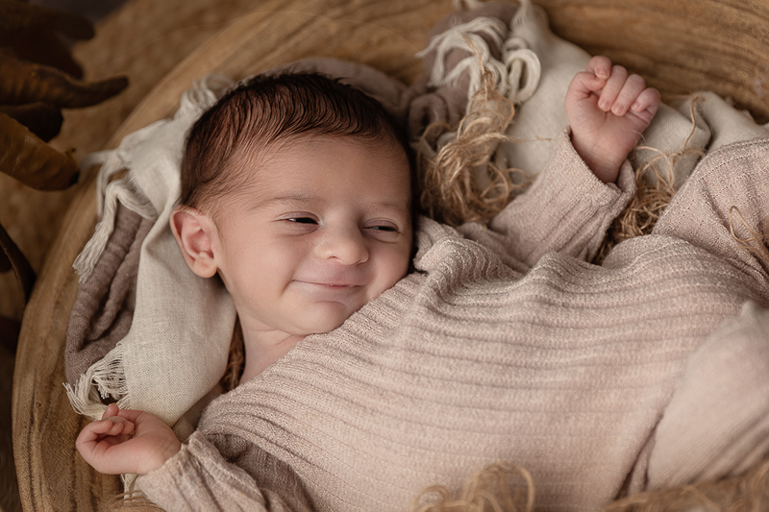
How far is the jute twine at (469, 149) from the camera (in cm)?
63.8
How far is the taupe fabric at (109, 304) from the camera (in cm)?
62.4
